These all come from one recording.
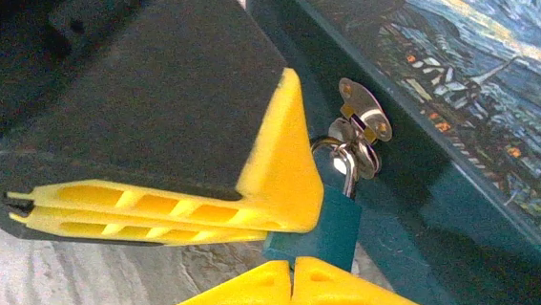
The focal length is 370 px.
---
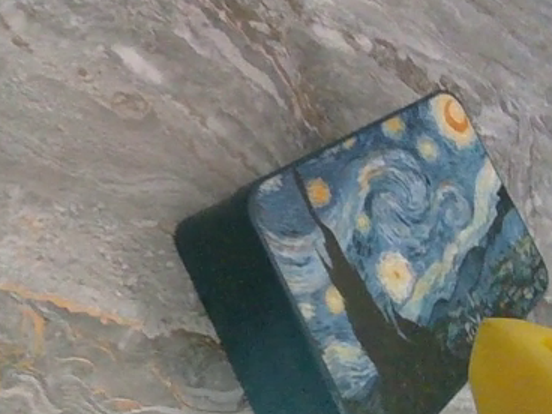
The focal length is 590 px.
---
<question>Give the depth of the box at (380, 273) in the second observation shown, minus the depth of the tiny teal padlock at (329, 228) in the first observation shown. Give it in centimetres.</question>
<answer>16.6</answer>
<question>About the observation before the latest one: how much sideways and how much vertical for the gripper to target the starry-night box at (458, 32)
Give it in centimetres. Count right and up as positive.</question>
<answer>(5.1, 5.3)</answer>
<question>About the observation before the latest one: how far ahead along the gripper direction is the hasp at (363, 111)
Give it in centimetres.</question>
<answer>2.7</answer>
